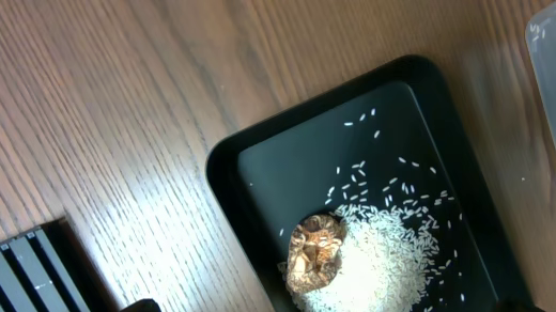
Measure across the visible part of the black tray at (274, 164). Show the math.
Actual span ≈ 19.4 cm
Edge pixels: (271, 300), (490, 199)
Span in the image = √((490 - 271)² + (300 - 199)²) = 241 px
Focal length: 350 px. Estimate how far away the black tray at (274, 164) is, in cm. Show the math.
Distance from the camera = focal length × actual span / span in the image = 350 × 19.4 / 241 = 28.2 cm
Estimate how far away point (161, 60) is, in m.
0.269
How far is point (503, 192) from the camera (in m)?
0.313
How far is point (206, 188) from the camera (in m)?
0.284
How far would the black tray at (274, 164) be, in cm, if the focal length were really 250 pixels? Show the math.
Distance from the camera = focal length × actual span / span in the image = 250 × 19.4 / 241 = 20.1 cm
